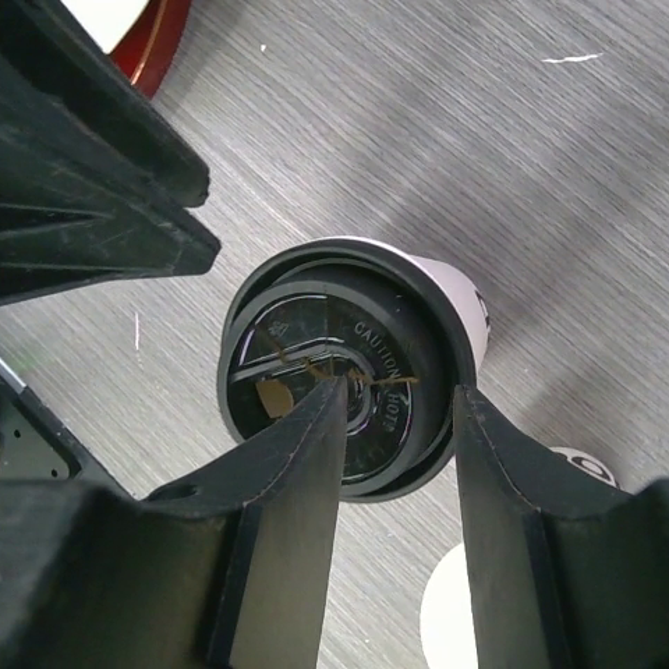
In the left-right direction, how far is the round black sip lid at (336, 307) from the fingers?
=> 18 millimeters to the left.
Determine whether the white plate at (116, 24) is within 500 millimeters of the end-effector fingertips.
=> Yes.
What's the along-axis gap between the gripper tips and the round black sip lid at (336, 307)?
=> 27 millimeters.
